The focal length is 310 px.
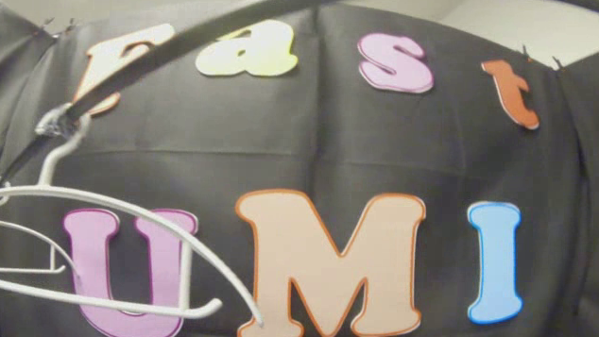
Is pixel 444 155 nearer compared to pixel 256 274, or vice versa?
pixel 256 274

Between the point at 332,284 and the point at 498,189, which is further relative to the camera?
the point at 498,189

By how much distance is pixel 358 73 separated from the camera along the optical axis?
691 millimetres

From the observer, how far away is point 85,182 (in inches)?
19.93

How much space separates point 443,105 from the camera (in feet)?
2.21

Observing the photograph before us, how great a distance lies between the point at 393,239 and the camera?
1.693 ft

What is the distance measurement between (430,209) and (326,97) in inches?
13.30

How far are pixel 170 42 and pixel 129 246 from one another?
1.502ft

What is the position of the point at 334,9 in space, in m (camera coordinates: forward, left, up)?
(0.821, -0.108, 0.573)

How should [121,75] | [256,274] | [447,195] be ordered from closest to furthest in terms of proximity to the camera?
1. [121,75]
2. [256,274]
3. [447,195]

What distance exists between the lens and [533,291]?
19.75 inches

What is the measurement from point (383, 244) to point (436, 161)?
24.1 centimetres

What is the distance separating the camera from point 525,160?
639mm

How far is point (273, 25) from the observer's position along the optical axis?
0.74 m

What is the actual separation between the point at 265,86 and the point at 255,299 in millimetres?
487

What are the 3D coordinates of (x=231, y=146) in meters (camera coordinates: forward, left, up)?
(0.566, 0.128, 0.050)

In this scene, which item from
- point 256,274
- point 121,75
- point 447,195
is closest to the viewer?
point 121,75

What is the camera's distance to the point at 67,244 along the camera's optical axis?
453 mm

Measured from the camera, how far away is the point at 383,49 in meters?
0.74

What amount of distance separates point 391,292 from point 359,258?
94 millimetres

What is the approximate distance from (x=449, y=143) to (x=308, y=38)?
0.45 meters

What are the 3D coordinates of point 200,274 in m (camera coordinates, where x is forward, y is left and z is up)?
(0.462, 0.168, -0.196)
